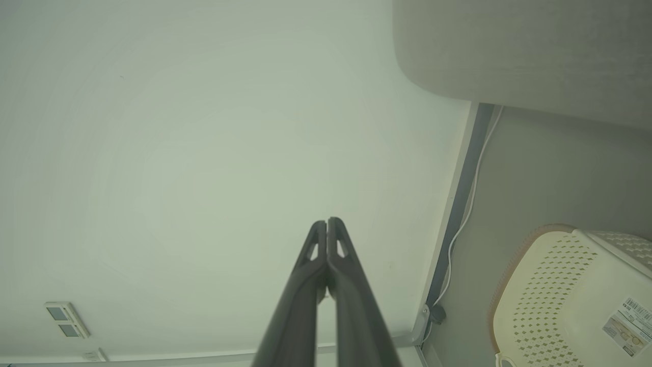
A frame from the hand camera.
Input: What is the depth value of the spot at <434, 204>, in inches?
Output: 30.9 inches
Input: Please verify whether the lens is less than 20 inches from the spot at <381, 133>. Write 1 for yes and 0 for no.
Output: 0
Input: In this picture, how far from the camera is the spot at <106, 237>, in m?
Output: 0.694 meters
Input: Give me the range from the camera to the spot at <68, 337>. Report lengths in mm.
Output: 841 millimeters
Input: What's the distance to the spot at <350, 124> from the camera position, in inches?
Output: 25.4 inches
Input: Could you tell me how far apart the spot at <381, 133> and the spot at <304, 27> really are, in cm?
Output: 30.7 centimeters
